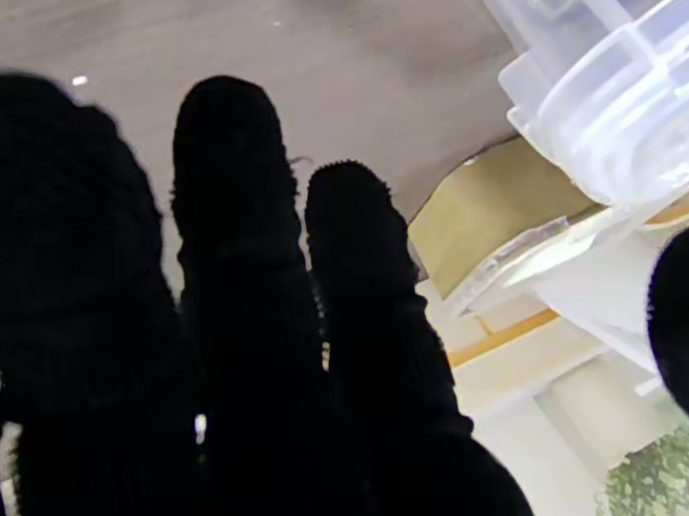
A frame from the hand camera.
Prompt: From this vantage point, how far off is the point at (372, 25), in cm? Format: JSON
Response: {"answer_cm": 20.4}

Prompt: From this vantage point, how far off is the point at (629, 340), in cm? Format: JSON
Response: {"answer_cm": 58.3}

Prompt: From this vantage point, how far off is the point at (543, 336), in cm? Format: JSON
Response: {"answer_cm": 58.4}

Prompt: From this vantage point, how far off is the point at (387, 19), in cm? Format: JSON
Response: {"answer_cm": 20.5}

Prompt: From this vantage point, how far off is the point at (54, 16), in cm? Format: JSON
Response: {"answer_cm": 13.3}

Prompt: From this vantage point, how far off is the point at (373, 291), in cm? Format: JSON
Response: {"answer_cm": 11.1}

